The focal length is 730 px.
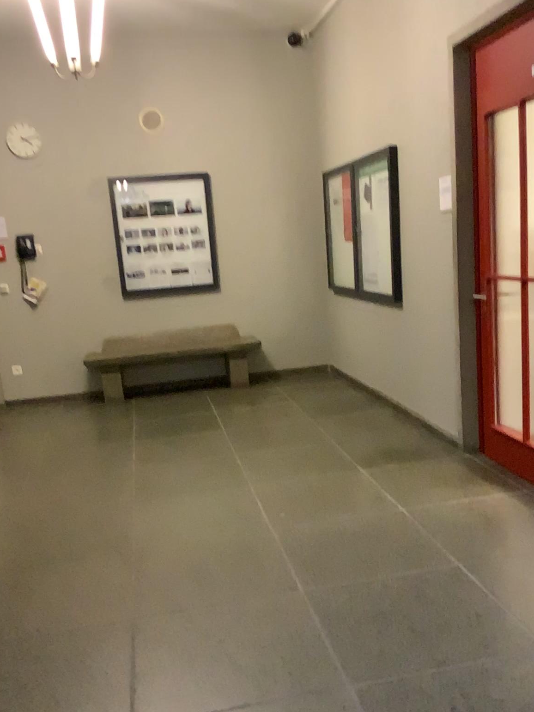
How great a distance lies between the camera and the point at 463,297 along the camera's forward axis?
4380 mm

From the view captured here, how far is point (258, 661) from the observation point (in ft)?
8.07

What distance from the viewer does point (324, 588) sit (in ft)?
9.55

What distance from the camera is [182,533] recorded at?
358cm

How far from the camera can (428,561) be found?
10.0 feet

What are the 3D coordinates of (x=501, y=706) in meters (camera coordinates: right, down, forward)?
(0.69, 1.03, 2.12)

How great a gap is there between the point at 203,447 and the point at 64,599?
2048 mm

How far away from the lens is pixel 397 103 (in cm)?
503

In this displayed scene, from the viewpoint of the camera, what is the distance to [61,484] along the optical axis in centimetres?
443

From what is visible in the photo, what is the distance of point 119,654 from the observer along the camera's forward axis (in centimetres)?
257

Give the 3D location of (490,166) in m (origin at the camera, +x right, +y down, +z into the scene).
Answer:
(1.30, -1.10, 4.28)

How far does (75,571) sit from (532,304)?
2.61 metres

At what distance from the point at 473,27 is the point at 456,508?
98.7 inches

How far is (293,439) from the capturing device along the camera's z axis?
16.3ft

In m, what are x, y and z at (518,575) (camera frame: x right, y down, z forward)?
(0.99, 0.87, 2.87)

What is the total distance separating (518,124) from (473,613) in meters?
2.53
